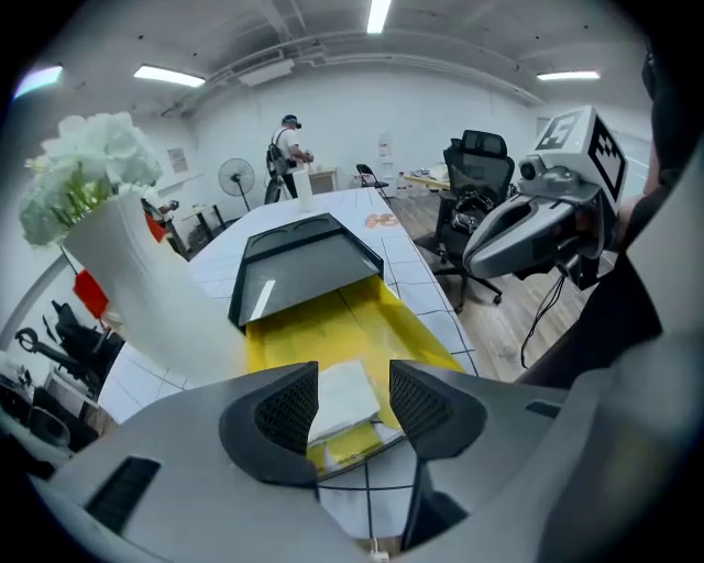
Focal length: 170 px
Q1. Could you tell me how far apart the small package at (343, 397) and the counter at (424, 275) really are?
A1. Roughly 24.2 cm.

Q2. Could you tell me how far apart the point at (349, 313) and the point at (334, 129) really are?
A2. Roughly 378.8 cm.

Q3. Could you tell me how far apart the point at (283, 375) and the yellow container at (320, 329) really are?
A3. Roughly 16.3 cm.

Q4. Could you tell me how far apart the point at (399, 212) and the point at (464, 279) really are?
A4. Roughly 192.5 cm.

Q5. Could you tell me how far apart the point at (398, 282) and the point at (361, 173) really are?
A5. Roughly 312.3 cm.

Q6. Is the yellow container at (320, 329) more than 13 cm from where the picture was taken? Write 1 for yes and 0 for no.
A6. 1

